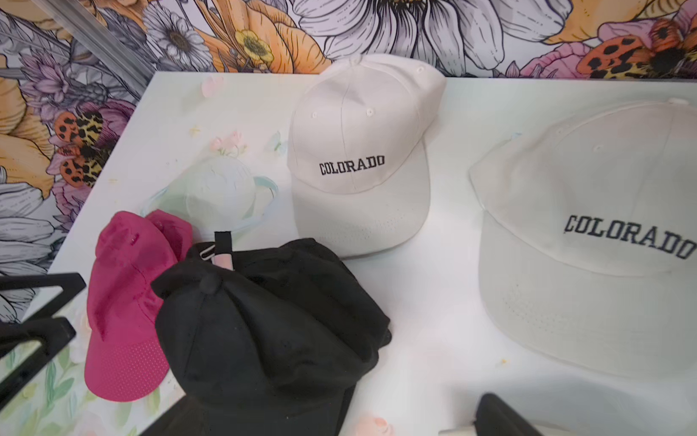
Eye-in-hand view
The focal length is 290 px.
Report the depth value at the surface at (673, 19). ~30.0 centimetres
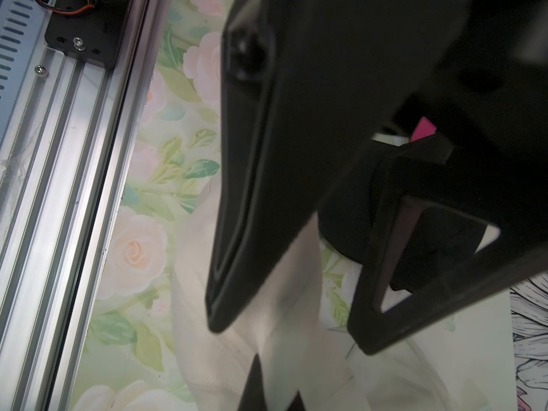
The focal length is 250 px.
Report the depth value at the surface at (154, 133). ~31.5 centimetres
